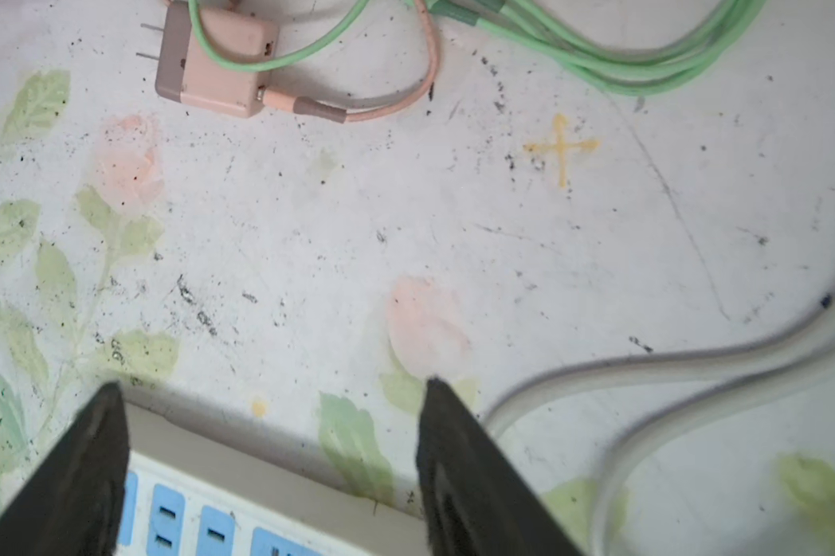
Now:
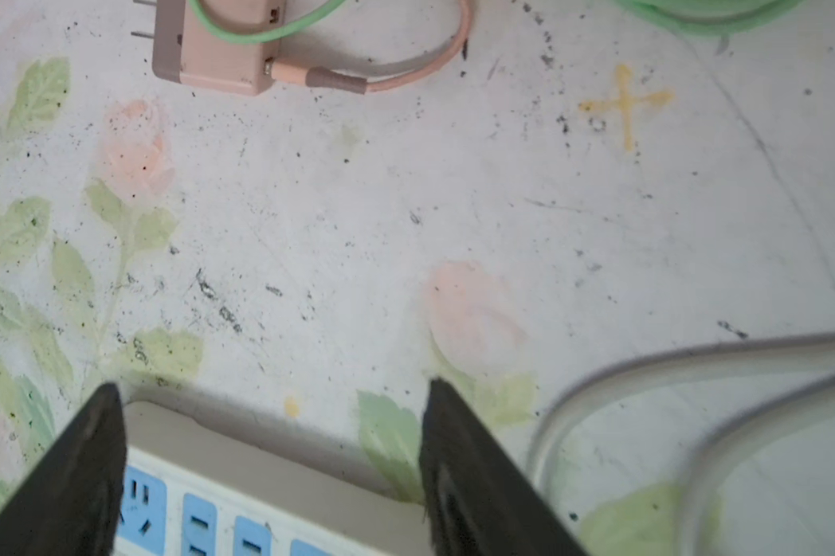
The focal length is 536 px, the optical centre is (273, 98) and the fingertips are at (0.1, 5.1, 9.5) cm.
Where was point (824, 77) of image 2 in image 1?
[715, 137]
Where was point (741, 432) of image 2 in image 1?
[644, 433]
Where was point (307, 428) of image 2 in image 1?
[272, 426]
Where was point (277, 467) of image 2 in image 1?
[244, 463]
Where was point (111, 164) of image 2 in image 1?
[103, 173]
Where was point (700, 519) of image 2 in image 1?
[609, 511]
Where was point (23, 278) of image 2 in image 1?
[6, 277]
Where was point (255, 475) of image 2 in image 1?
[224, 469]
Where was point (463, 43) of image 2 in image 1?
[430, 86]
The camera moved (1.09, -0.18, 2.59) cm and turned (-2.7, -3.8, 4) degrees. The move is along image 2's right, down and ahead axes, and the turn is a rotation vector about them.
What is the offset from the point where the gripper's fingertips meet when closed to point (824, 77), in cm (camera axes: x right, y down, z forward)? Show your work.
In image 1: (715, 137)
Lens distortion: small
With the camera's turn undone = (715, 137) rotated by (2.7, 3.8, -4) degrees = (779, 79)
Parallax in x = 779 − 824 = -45 px
Pixels from centre = 779 − 273 = 506 px
Depth = (focal length × move right − pixels from centre × move ahead) ÷ parallax = (536 × 1.09 − 506 × 2.59) ÷ (-45) = (584.24 − 1310.54) ÷ (-45) = -726.3 ÷ (-45) = 16.1 cm
Right of the camera = (x − centre x) × depth ÷ focal length = (824 − 273) × 16.1 ÷ 536 = 16.6 cm
Down from the camera = (y − centre y) × depth ÷ focal length = (77 − 98) × 16.1 ÷ 536 = -0.6 cm
From the fingertips = (right, down, depth) − fingertips = (16.6, -0.6, 16.1) − (0.1, 5.1, 9.5) = (16.5, -5.7, 6.6) cm
If I closed now, would that point be between the fingertips? no
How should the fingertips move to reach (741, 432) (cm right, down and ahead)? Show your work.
In image 1: (644, 433)
Lens distortion: small, but non-square pixels can throw off triangulation
Depth by eye ≈ 17.0 cm
Right of the camera ≈ 14.9 cm
Down from the camera ≈ 9.9 cm
From the fingertips = (right, down, depth) − fingertips = (14.9, 9.9, 17.0) − (0.1, 5.1, 9.5) = (14.8, 4.8, 7.5) cm
If I closed now, would that point be between the fingertips? no
